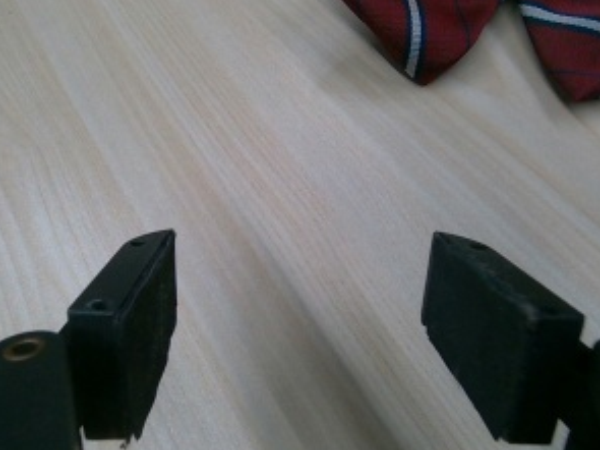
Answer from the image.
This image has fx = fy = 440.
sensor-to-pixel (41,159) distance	6.5in
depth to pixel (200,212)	6.0in
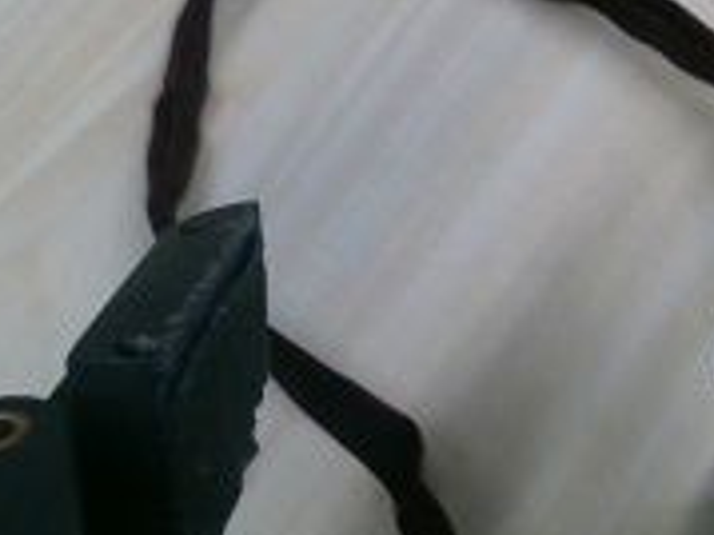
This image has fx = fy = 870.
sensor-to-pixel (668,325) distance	6.0in
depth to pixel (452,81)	6.7in
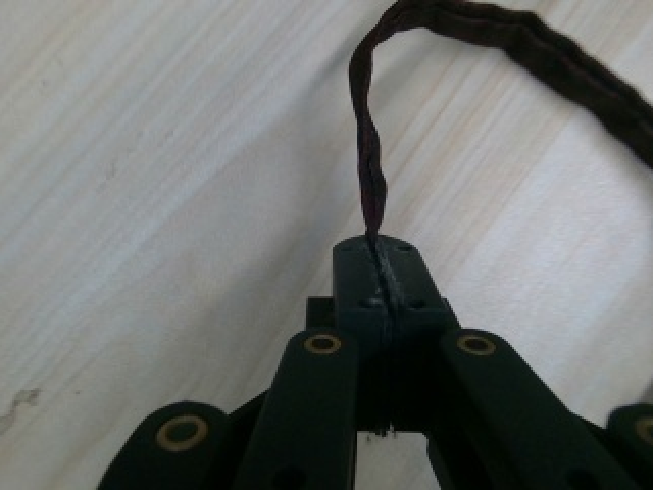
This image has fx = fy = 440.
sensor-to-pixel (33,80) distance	5.1in
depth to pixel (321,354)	2.8in
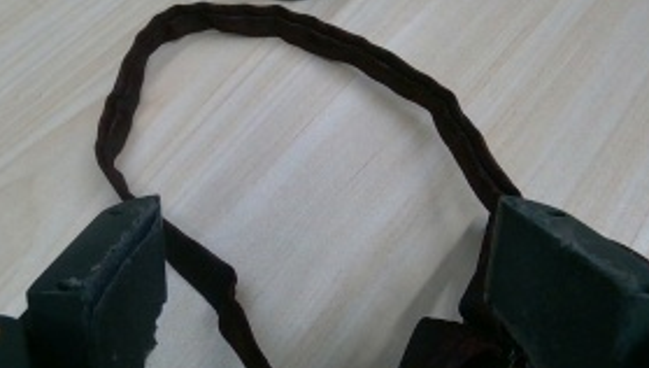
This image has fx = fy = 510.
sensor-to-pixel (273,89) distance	7.3in
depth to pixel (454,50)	7.6in
